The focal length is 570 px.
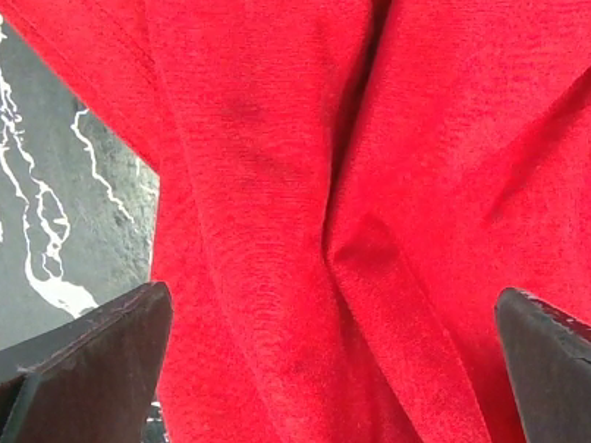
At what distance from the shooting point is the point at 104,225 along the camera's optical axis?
249 millimetres

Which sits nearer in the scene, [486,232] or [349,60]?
[349,60]

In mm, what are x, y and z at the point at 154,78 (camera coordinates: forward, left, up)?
(224, 53, 55)

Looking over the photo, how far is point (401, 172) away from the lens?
0.677ft

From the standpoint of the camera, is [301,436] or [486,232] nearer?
[301,436]

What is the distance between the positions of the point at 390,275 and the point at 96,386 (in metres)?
0.12

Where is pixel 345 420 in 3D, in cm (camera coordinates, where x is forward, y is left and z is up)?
(20.6, -1.8, -7.2)

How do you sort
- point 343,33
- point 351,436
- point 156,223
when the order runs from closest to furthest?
1. point 343,33
2. point 351,436
3. point 156,223

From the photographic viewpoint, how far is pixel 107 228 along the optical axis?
0.816 feet

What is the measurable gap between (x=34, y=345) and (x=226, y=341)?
0.12 metres

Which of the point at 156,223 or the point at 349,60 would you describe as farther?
the point at 156,223

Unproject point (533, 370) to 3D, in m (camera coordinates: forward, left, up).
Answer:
(0.121, -0.052, -0.033)

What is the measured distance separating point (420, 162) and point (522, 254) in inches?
2.75

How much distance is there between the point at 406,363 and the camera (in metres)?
0.19

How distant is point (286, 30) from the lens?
182mm

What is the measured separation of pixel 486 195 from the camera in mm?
230

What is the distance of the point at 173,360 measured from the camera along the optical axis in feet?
0.73

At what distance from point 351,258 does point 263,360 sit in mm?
47

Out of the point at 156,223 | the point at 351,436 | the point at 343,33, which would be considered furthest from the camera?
the point at 156,223

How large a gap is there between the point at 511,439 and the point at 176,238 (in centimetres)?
17.5

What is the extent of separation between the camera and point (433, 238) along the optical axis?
235mm

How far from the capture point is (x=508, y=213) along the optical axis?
231 millimetres

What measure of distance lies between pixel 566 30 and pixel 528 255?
9.6 centimetres
